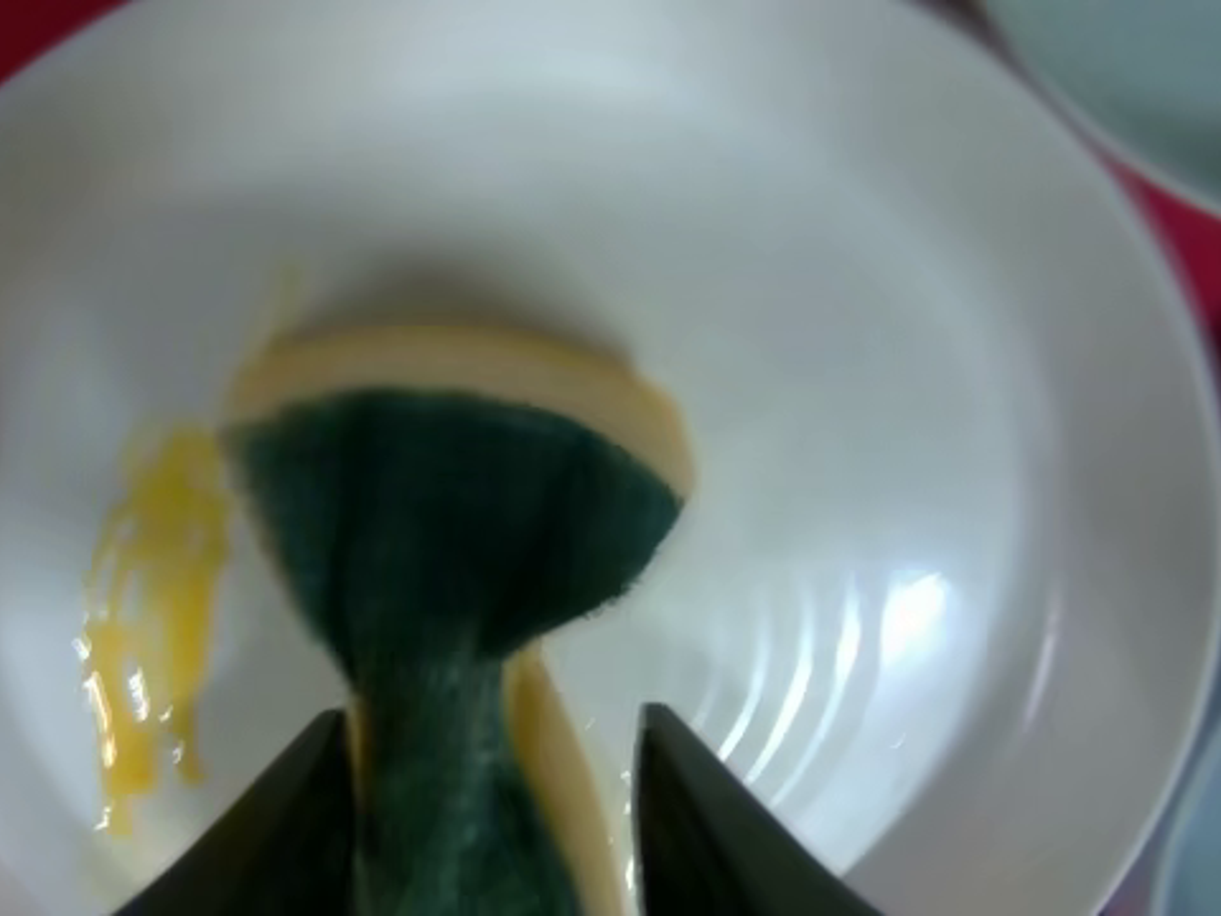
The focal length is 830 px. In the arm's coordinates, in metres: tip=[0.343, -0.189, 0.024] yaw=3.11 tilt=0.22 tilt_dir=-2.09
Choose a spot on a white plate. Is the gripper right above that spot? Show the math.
White plate: pixel (766, 176)
Going straight down, the gripper lands at: (493, 751)
Gap right in the picture ≈ 0.038 m
Gap up in the picture ≈ 0.065 m
Picture right, in the arm's axes = (cos(yaw), sin(yaw)) = (cos(3.11), sin(3.11)) = (-1.000, 0.032)
Picture up, in the arm's axes = (-sin(yaw), cos(yaw)) = (-0.032, -1.000)
Move = gap right * picture right + gap up * picture up = 0.038 * (-1.000, 0.032) + 0.065 * (-0.032, -1.000) = (-0.040, -0.064) m
New position = tip + move = (0.343, -0.189) + (-0.040, -0.064) = (0.303, -0.253) m
Length of the move = sqrt((-0.040)^2 + (-0.064)^2) = 0.075 m
Lined up (within 0.02 m)? 0.075 >= 0.02, so no
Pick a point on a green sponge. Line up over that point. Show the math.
Green sponge: pixel (461, 461)
Going straight down, the gripper lands at: (493, 751)
Gap right in the picture ≈ -0.004 m
Gap up in the picture ≈ 0.036 m
Picture right, in the arm's axes = (cos(yaw), sin(yaw)) = (cos(3.11), sin(3.11)) = (-1.000, 0.032)
Picture up, in the arm's axes = (-sin(yaw), cos(yaw)) = (-0.032, -1.000)
Move = gap right * picture right + gap up * picture up = -0.004 * (-1.000, 0.032) + 0.036 * (-0.032, -1.000) = (0.003, -0.036) m
New position = tip + move = (0.343, -0.189) + (0.003, -0.036) = (0.346, -0.225) m
Length of the move = sqrt(0.003^2 + (-0.036)^2) = 0.036 m
Lined up before the move (within 0.02 m)? 0.036 >= 0.02, so no
